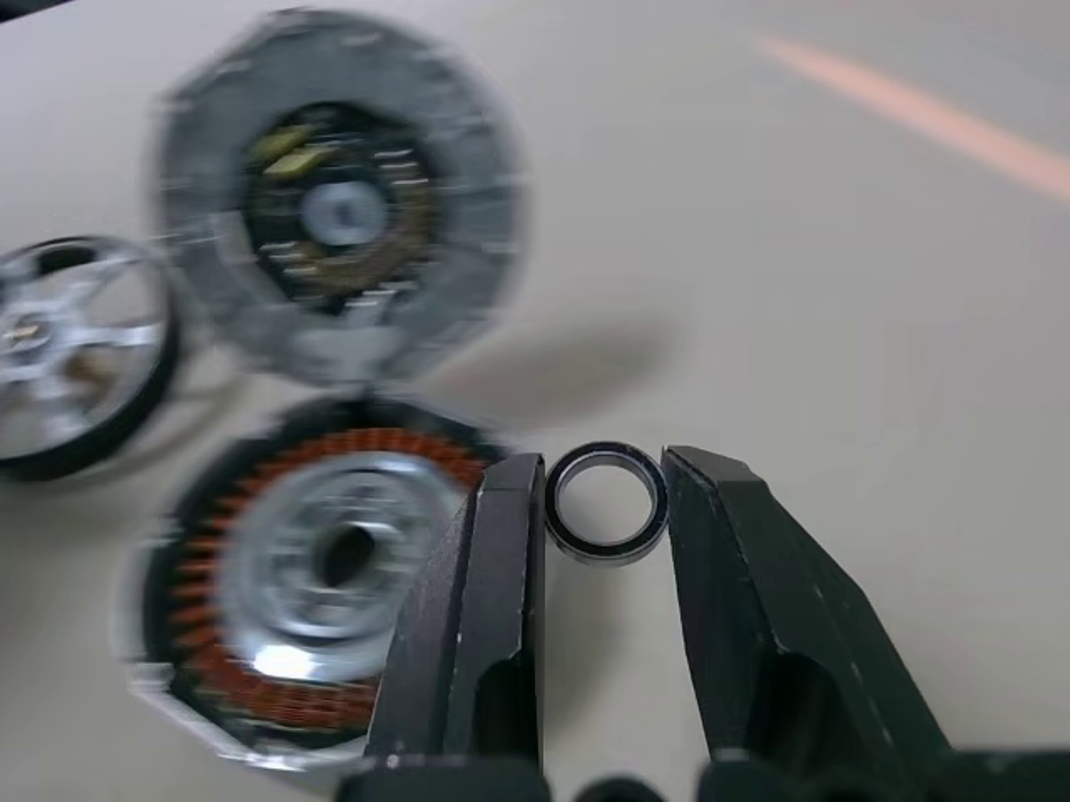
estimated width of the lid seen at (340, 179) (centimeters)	9
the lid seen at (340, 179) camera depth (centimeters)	17
